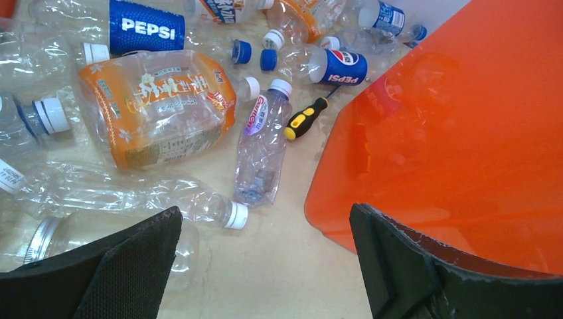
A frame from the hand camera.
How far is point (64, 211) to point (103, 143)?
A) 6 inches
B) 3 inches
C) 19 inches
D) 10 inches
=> B) 3 inches
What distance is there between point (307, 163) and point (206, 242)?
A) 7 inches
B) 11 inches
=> A) 7 inches
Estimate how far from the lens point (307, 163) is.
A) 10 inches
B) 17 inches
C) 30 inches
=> B) 17 inches
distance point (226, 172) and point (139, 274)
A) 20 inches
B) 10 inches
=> B) 10 inches
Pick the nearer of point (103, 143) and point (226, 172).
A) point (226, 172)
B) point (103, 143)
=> B) point (103, 143)
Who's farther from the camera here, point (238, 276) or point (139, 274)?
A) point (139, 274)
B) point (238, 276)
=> B) point (238, 276)
